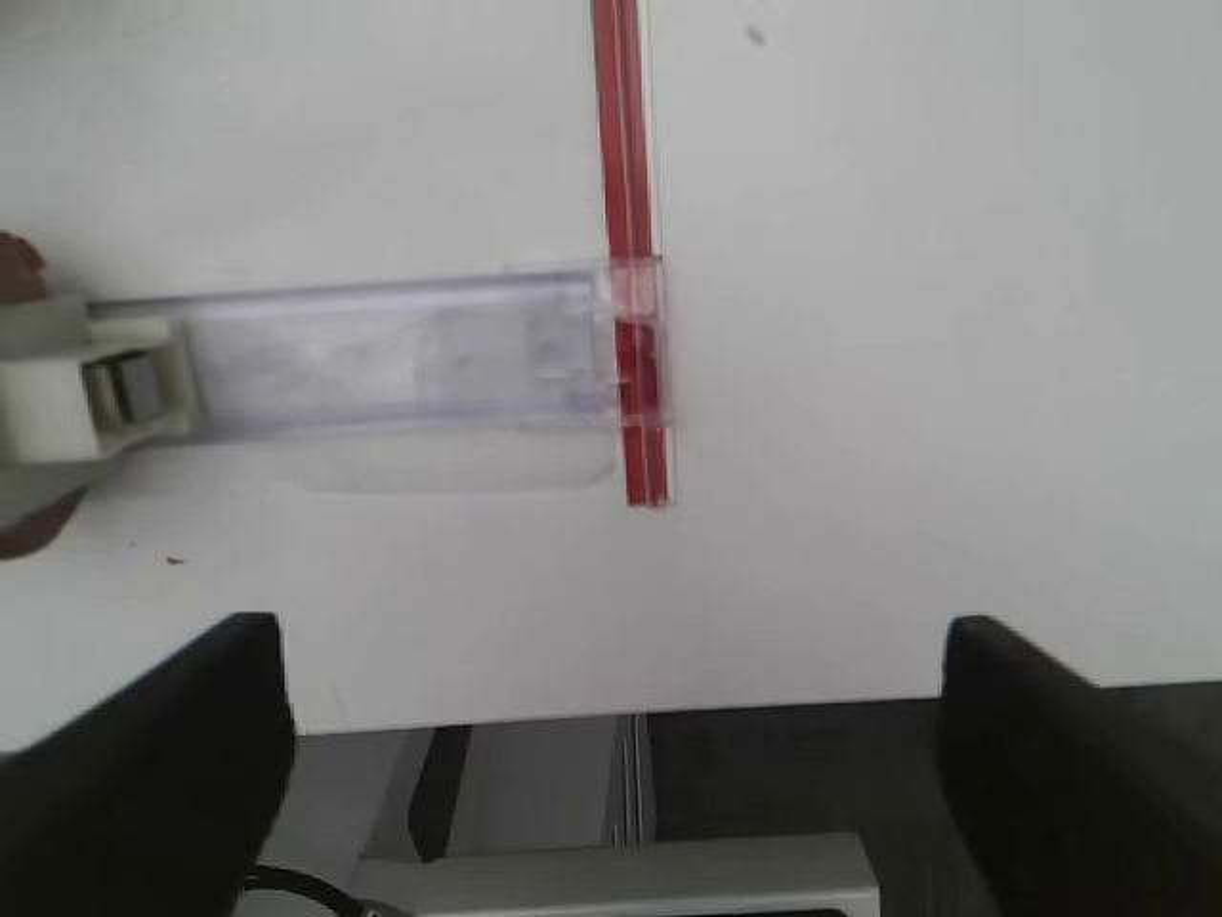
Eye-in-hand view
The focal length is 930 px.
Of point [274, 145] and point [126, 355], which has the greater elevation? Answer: It's point [126, 355].
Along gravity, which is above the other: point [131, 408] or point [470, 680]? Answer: It's point [131, 408].
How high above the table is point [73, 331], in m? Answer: Its height is 0.016 m.
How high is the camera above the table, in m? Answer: The camera is at 0.218 m.
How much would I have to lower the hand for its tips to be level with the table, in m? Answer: The drop is 0.111 m.
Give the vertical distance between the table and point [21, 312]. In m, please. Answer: It's 0.031 m up.
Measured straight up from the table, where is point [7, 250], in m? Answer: Its height is 0.029 m.
